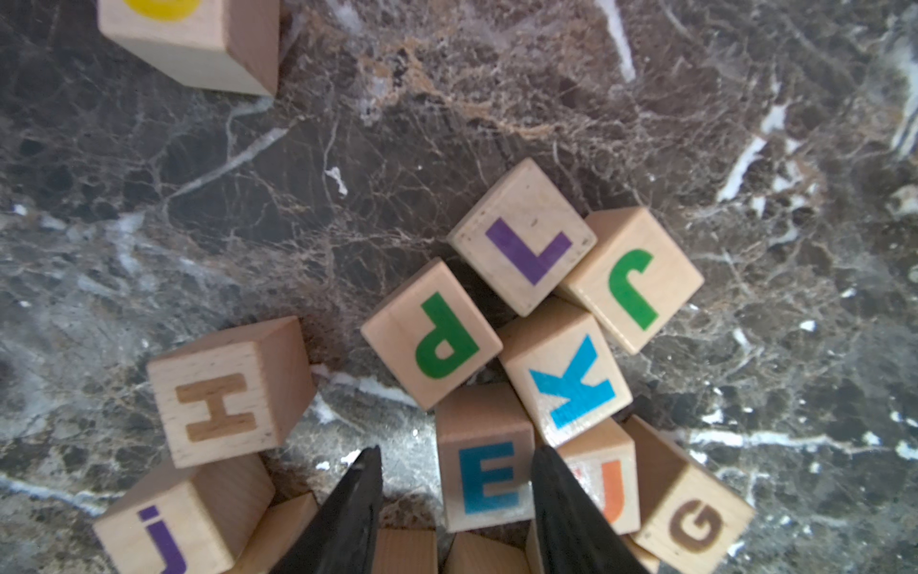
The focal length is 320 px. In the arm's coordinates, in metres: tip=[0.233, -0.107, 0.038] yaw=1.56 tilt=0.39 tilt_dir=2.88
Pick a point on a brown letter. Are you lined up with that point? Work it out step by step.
Brown letter: at (208, 391)
Going straight down, the gripper lands at: (451, 460)
Offset right in the picture ≈ -0.066 m
Offset up in the picture ≈ 0.023 m
Picture right, in the arm's axes = (cos(yaw), sin(yaw)) = (cos(1.56), sin(1.56)) = (0.011, 1.000)
Picture up, in the arm's axes = (-sin(yaw), cos(yaw)) = (-1.000, 0.011)
Move = offset right × picture right + offset up × picture up = -0.066 × (0.011, 1.000) + 0.023 × (-1.000, 0.011) = (-0.024, -0.066) m
New position = tip + move = (0.233, -0.107) + (-0.024, -0.066) = (0.209, -0.173) m
Distance to move = √((-0.024)² + (-0.066)²) = 0.070 m
Lined up (within 0.02 m)? 0.070 ≥ 0.02, so no
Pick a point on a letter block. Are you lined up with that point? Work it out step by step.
Letter block: at (524, 237)
Going straight down, the gripper lands at: (451, 460)
Offset right in the picture ≈ 0.019 m
Offset up in the picture ≈ 0.061 m
Picture right, in the arm's axes = (cos(yaw), sin(yaw)) = (cos(1.56), sin(1.56)) = (0.011, 1.000)
Picture up, in the arm's axes = (-sin(yaw), cos(yaw)) = (-1.000, 0.011)
Move = offset right × picture right + offset up × picture up = 0.019 × (0.011, 1.000) + 0.061 × (-1.000, 0.011) = (-0.061, 0.020) m
New position = tip + move = (0.233, -0.107) + (-0.061, 0.020) = (0.172, -0.087) m
Distance to move = √((-0.061)² + 0.020²) = 0.064 m
Lined up (within 0.02 m)? 0.064 ≥ 0.02, so no
